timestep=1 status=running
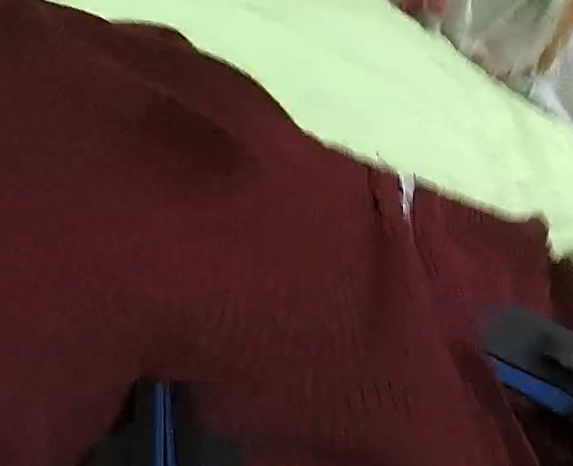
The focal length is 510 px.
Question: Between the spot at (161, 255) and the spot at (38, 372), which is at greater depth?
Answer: Of the spot at (161, 255) and the spot at (38, 372), the one farther from the camera is the spot at (161, 255).

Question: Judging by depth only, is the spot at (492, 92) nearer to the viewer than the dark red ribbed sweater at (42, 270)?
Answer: no

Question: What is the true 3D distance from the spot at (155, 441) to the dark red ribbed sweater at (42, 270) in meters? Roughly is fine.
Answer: The 3D distance between the spot at (155, 441) and the dark red ribbed sweater at (42, 270) comes to 0.05 metres.

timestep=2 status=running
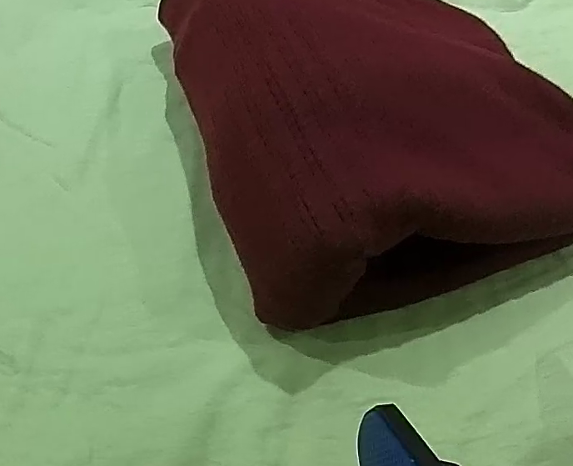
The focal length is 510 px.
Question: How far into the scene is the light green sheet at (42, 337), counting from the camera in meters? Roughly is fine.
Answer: The camera is separated from the light green sheet at (42, 337) by 0.21 metres.

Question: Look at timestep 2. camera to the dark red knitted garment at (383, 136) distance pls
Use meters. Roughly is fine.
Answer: The z-distance from the camera to the dark red knitted garment at (383, 136) is 0.21 metres.

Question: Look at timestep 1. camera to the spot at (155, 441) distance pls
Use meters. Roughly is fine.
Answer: The z-distance from the camera to the spot at (155, 441) is 0.09 metres.

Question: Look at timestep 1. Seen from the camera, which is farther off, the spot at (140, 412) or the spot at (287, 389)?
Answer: Ranking the spot at (140, 412) and the spot at (287, 389) by depth, the farther comes out as the spot at (287, 389).

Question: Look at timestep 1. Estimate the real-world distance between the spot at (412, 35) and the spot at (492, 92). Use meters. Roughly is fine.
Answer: The segment joining the spot at (412, 35) and the spot at (492, 92) has a length of 0.11 metres.

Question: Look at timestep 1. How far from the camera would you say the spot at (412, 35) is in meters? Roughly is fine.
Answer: The spot at (412, 35) has a depth from the camera of 0.36 metres.

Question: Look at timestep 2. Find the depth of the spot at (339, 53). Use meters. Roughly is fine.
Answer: The depth of the spot at (339, 53) is 0.24 metres.

